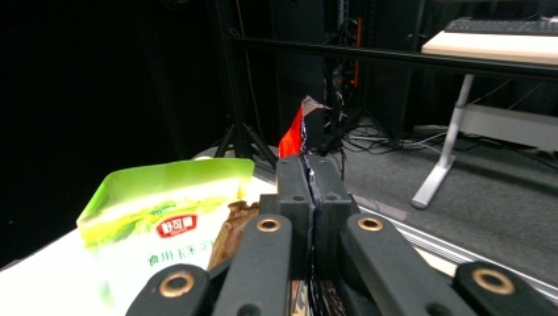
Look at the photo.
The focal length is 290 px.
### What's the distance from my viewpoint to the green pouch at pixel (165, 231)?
27.0 cm

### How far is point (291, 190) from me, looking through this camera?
8.3 cm

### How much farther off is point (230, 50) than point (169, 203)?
100.0 cm

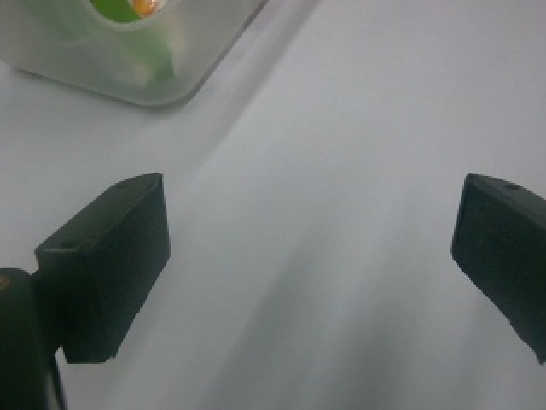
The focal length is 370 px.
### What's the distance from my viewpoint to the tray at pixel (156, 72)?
17.0 cm

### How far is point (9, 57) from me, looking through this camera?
20.8 cm

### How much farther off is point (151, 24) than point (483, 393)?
4.1 cm

